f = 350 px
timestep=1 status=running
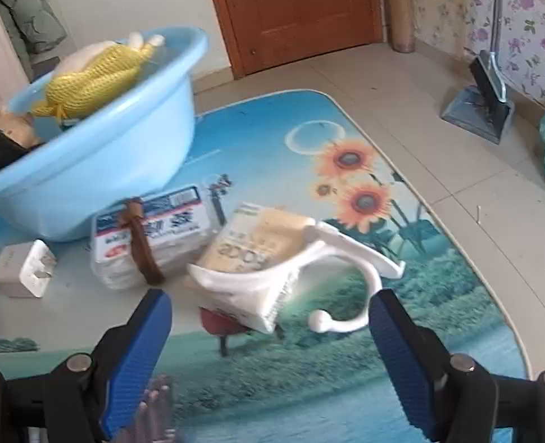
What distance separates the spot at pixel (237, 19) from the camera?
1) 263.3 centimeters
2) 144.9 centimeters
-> 2) 144.9 centimeters
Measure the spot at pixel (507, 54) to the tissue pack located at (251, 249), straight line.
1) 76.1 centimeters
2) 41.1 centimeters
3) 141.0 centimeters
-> 3) 141.0 centimeters
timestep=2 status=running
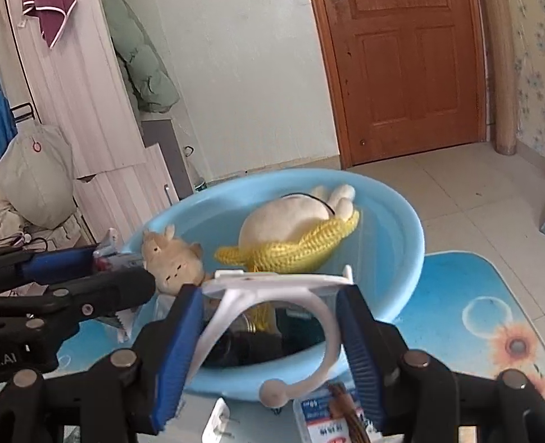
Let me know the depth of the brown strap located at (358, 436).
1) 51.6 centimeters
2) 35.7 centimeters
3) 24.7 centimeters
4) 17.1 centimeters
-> 4) 17.1 centimeters
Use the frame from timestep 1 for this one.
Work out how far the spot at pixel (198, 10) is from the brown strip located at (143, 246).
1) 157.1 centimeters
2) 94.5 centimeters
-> 1) 157.1 centimeters
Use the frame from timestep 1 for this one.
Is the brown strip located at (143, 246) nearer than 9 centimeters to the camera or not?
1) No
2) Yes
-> 1) No
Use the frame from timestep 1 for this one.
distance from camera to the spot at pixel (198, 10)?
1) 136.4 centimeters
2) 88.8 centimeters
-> 1) 136.4 centimeters
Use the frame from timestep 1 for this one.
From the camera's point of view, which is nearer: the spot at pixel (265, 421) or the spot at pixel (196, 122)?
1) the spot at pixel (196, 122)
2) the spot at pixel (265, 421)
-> 2) the spot at pixel (265, 421)
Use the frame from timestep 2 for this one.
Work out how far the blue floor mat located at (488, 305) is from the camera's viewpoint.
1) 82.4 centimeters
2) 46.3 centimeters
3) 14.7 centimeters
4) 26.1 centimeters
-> 4) 26.1 centimeters
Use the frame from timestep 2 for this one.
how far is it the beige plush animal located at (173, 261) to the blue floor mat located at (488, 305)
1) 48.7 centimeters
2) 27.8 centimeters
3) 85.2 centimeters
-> 2) 27.8 centimeters
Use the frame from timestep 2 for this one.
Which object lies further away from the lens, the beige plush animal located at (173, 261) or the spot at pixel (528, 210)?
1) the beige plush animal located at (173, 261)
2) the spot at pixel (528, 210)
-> 2) the spot at pixel (528, 210)
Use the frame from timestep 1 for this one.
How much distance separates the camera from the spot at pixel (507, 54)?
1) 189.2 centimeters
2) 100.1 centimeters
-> 2) 100.1 centimeters
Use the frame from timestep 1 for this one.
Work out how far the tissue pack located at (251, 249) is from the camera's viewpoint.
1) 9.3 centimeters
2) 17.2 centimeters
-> 2) 17.2 centimeters
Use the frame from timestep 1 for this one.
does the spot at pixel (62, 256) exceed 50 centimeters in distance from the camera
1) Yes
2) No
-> 2) No
